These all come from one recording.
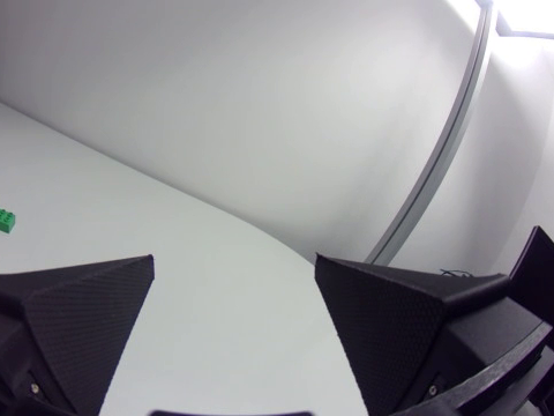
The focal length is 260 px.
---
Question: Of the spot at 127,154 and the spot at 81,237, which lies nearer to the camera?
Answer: The spot at 81,237, I think.

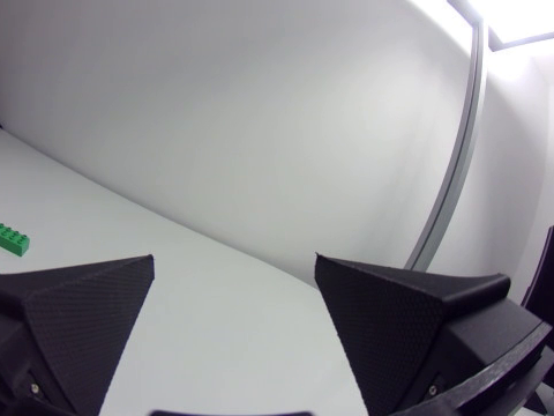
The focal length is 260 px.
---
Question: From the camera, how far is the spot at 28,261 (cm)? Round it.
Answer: Roughly 24 centimeters.

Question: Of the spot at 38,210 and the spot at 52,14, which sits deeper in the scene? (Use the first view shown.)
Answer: Looks like the spot at 52,14.

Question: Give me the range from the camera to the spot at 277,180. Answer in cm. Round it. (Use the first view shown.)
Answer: It's 83 centimeters away.

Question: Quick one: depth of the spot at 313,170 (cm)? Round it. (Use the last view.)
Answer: I'd estimate 80 centimeters.

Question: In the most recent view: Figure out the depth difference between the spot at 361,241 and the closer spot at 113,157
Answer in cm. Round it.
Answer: 19 centimeters farther.

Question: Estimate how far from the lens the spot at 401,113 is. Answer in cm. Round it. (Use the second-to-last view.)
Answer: The depth is 81 centimeters.

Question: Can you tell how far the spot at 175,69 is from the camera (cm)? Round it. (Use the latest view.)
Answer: It's about 67 centimeters away.

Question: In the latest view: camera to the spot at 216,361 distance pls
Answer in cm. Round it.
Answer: The spot at 216,361 sits about 31 centimeters away.

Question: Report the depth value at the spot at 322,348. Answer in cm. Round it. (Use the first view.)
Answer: Maybe 47 centimeters.

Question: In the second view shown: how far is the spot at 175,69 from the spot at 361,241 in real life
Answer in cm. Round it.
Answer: Best guess: 82 centimeters.

